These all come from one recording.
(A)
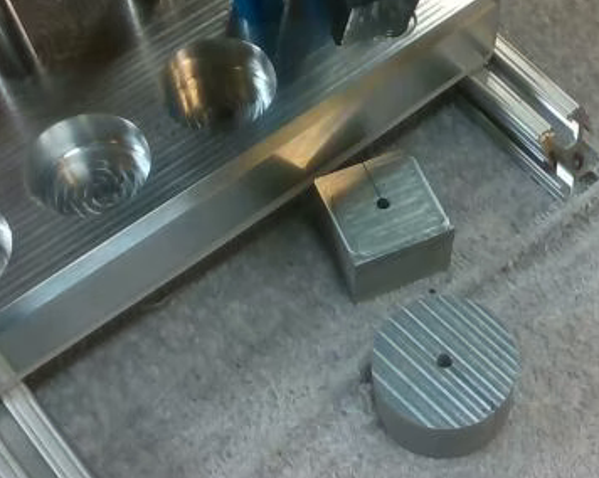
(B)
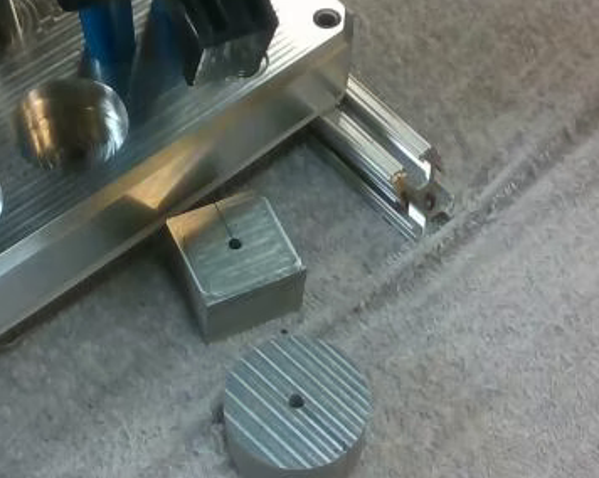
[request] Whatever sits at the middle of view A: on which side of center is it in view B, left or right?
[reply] Left.
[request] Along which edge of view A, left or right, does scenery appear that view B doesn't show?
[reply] Left.
